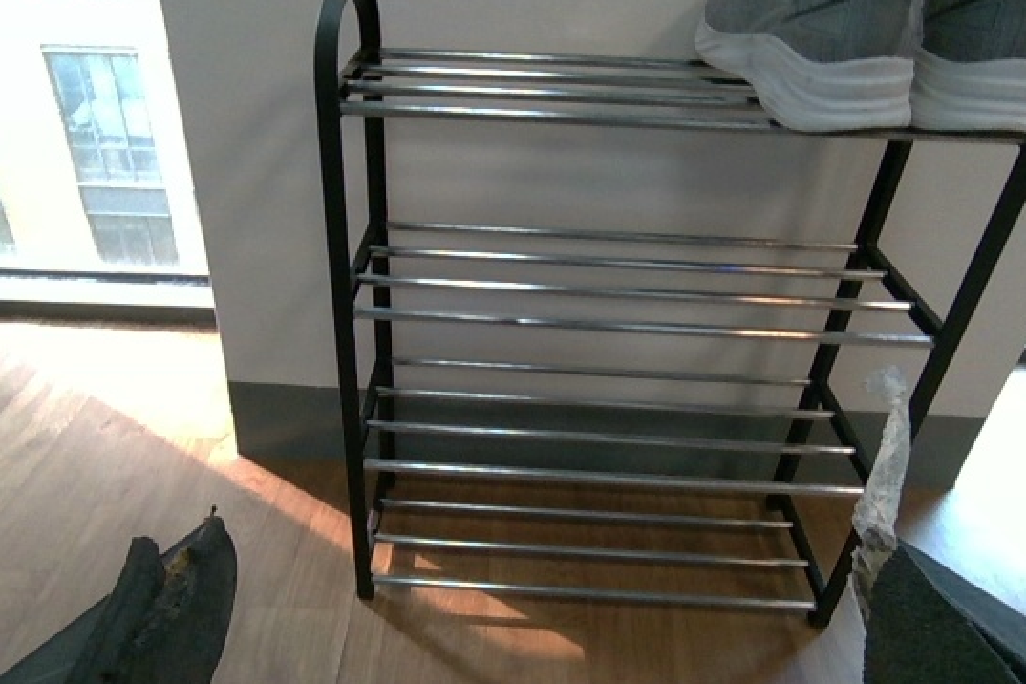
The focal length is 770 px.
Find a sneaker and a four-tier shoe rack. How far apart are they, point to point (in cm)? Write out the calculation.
Sneaker: pixel (807, 21), depth: about 44.3 cm
Four-tier shoe rack: pixel (684, 98), depth: about 48.7 cm
Difference in the image plane: about 6.7 cm
Depth difference = 48.7 - 44.3 = 4.4 cm
Total distance = sqrt(difference in the image plane^2 + depth difference^2) = sqrt(6.7^2 + 4.4^2) = 8.0 cm
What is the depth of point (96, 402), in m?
1.06
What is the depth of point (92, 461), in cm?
96.9
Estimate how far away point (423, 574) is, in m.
0.79
